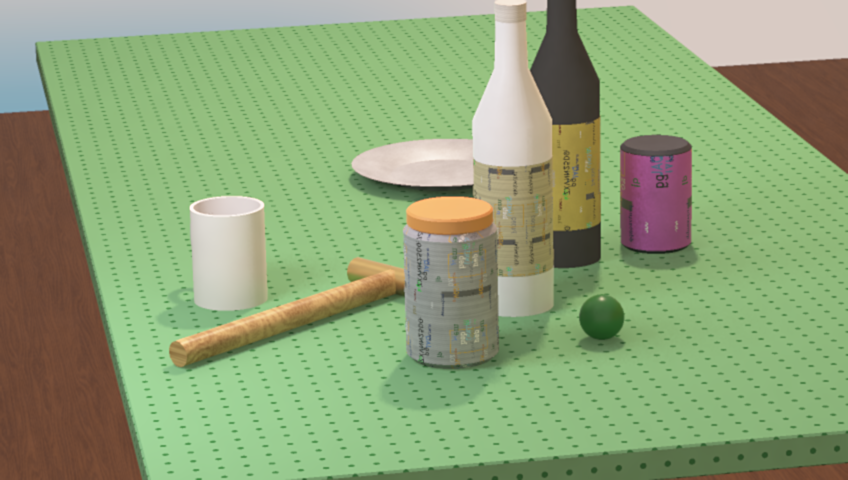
[request] Check whether the distance from the camera to the jar at (451, 282) is below 1.9 m.
[reply] nope
[request] Estimate the camera's range to the hammer at (295, 313). In meters, please.
[reply] 2.73 m
[request] Please report the distance between the lens and the bottle at (516, 169). In meters, please.
[reply] 2.73 m
[request] hey which is further back, the point at (424, 249) or the point at (305, 167)
[reply] the point at (305, 167)
[request] distance from the bottle at (516, 169) to the jar at (451, 282)? In meters, please.
[reply] 0.18 m
